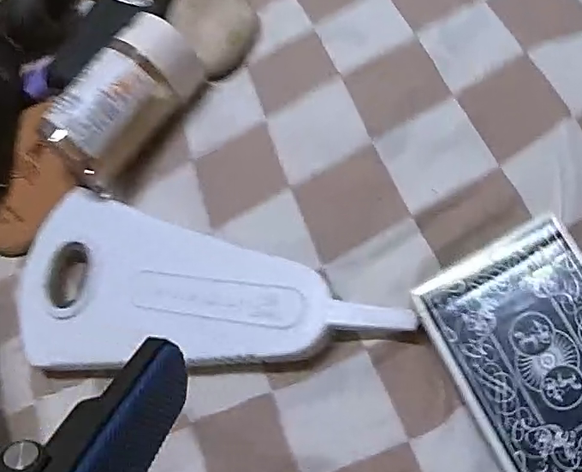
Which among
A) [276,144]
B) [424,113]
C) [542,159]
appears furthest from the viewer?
[276,144]

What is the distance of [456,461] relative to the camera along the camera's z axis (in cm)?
16.0

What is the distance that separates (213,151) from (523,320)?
15.5 cm

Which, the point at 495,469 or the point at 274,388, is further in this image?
the point at 274,388

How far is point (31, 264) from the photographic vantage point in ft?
0.793

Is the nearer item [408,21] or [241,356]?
[241,356]

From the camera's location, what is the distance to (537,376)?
0.494ft

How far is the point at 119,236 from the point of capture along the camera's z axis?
0.228 m

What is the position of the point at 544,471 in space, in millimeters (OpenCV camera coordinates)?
(76, 77, 140)

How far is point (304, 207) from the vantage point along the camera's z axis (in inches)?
8.51

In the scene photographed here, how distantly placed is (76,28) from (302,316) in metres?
0.226

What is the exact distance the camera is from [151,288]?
0.214 m

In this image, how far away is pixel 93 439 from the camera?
0.285ft

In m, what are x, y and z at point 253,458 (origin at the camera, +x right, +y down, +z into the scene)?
(-0.017, 0.083, 0.185)

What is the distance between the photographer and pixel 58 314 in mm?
225

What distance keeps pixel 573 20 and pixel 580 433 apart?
17.8 centimetres

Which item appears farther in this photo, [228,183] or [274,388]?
[228,183]

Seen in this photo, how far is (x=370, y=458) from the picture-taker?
0.171 metres

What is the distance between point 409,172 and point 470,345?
0.247ft

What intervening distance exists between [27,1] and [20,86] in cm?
5.8

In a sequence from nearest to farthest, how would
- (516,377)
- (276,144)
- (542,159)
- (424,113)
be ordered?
(516,377) → (542,159) → (424,113) → (276,144)

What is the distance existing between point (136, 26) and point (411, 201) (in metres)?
0.155

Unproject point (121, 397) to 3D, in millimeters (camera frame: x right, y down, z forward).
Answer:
(-35, 32, 99)
